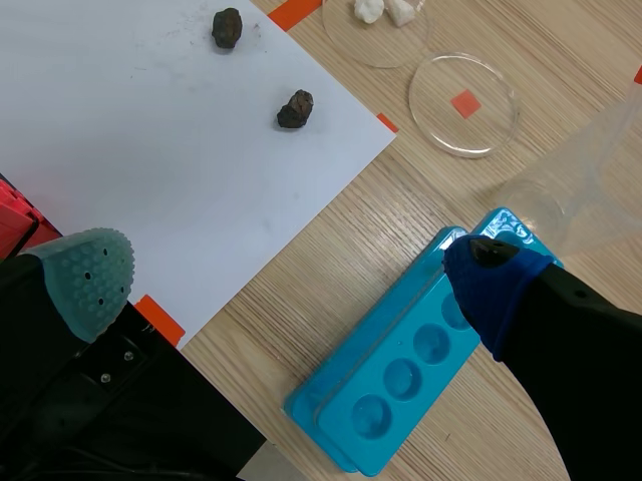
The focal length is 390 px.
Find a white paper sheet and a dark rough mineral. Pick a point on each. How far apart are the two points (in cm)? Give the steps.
White paper sheet: pixel (138, 130), depth ≈ 26.3 cm
Dark rough mineral: pixel (293, 115), depth ≈ 26.8 cm
Gap across the image ≈ 10.4 cm
Depth gap = 26.8 - 26.3 = 0.5 cm
Total distance = √(gap across the image² + depth gap²) = √(10.4² + 0.5²) = 10.4 cm
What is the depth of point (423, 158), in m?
0.29
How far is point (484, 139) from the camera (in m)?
0.31
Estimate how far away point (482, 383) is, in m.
0.26
